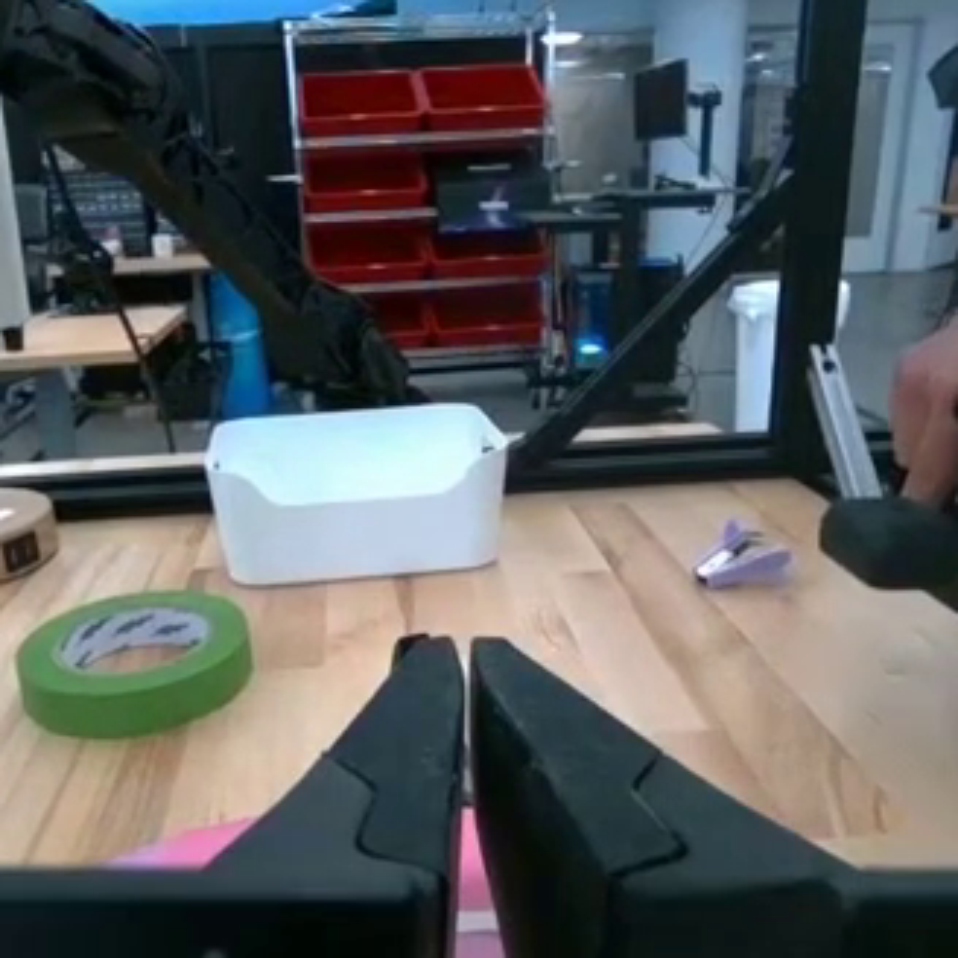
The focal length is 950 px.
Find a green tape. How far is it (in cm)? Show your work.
Position in the image: (86, 702)
Edge pixels: (22, 681), (250, 649)
Apparent size = sqrt((250 - 22)**2 + (681 - 649)**2) = 230 px
Real size ~ 11.2 cm
Depth = focal length * real size / apparent size = 950 * 11.2 / 230 = 46.3 cm
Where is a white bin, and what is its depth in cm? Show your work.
Position in the image: (384, 515)
Edge pixels: (214, 505), (500, 483)
Apparent size = sqrt((500 - 214)**2 + (505 - 483)**2) = 287 px
Real size ~ 18.3 cm
Depth = focal length * real size / apparent size = 950 * 18.3 / 287 = 60.6 cm
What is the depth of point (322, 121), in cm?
428.2
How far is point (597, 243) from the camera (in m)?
4.394
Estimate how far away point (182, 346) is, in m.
2.438
